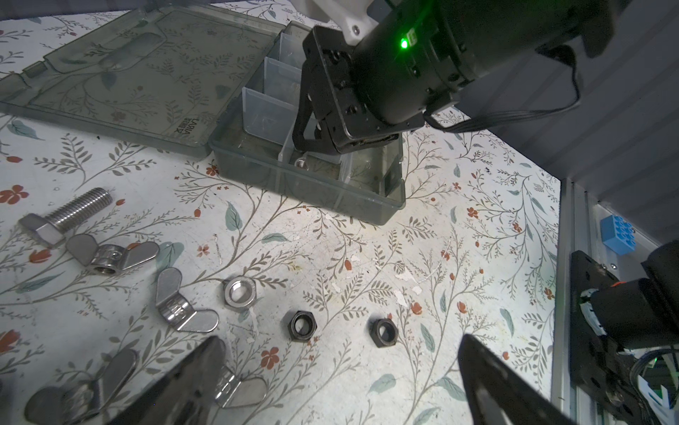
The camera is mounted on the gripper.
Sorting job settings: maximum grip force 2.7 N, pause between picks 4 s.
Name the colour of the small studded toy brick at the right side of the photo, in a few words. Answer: Bright blue
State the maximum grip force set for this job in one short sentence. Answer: The maximum grip force is 2.7 N.
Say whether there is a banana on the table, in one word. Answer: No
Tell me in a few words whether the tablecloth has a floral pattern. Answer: Yes, it does
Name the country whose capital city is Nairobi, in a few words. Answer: Kenya
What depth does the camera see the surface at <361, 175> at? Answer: Somewhere near 31.9 cm.
